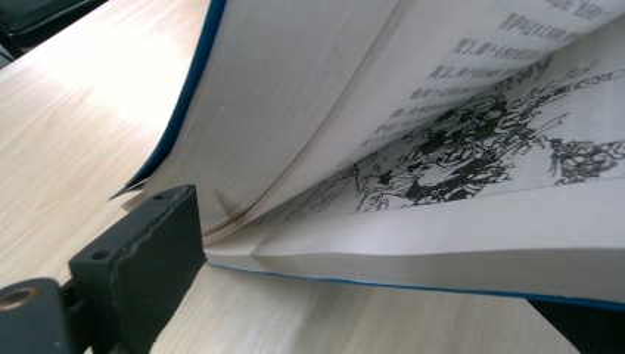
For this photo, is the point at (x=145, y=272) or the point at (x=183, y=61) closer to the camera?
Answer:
The point at (x=145, y=272).
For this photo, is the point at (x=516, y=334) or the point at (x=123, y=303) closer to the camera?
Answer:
The point at (x=123, y=303).
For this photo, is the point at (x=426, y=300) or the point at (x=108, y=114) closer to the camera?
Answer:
The point at (x=426, y=300).
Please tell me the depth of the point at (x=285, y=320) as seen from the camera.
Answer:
~18.0cm.
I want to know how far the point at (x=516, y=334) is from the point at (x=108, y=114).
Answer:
~33.4cm.
